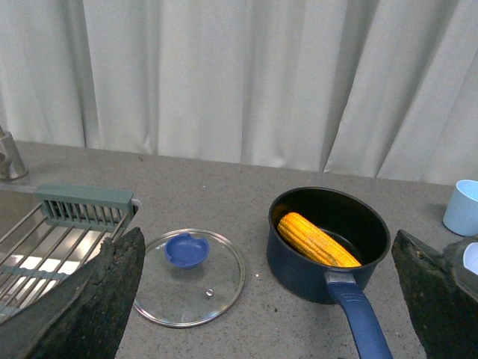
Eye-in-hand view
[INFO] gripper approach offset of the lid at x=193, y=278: 225 mm.
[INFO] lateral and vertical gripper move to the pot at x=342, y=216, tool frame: 164 mm right, 229 mm down.
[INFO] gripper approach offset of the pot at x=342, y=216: 326 mm.
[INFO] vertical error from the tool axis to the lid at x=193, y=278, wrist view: 265 mm down.
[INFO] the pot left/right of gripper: Right.
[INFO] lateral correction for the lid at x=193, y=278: Left.
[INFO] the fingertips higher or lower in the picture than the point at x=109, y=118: Lower.
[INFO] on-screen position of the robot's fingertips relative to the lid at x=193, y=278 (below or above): Above.
